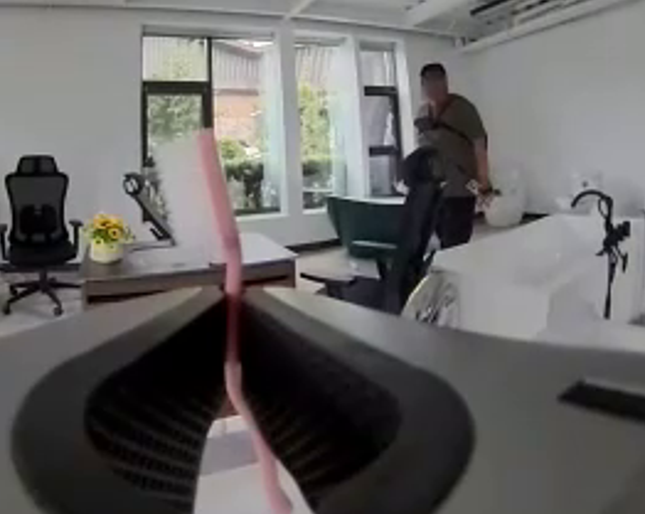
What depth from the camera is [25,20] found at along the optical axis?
2.06m

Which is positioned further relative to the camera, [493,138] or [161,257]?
[493,138]

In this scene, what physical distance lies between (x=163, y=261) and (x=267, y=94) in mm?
2915

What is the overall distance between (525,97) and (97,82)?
4886 mm

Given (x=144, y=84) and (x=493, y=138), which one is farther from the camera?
(x=493, y=138)

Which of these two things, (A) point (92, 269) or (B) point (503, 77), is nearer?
(A) point (92, 269)

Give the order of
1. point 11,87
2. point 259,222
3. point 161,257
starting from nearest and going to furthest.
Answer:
1. point 161,257
2. point 11,87
3. point 259,222

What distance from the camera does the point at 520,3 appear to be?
3541mm

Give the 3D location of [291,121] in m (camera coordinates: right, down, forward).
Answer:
(-0.270, -1.348, 3.636)

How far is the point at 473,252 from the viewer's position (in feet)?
6.48

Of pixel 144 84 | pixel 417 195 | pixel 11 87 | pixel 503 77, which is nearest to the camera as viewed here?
pixel 417 195

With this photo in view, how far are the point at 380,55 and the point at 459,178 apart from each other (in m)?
2.48

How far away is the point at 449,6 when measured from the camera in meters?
3.49

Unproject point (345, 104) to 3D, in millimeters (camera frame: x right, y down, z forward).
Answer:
(327, -1673, 4045)

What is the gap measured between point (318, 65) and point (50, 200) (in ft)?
10.20

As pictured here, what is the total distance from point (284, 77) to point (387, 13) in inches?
60.29

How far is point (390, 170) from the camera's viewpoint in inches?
180.15

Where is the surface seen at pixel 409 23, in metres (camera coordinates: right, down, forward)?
(1.174, -2.575, 3.849)

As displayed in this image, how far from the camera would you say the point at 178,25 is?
9.313ft

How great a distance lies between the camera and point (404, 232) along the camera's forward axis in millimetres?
1611

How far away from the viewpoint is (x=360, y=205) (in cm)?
342.8

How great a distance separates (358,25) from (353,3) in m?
0.34

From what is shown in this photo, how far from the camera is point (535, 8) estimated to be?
3.63 meters
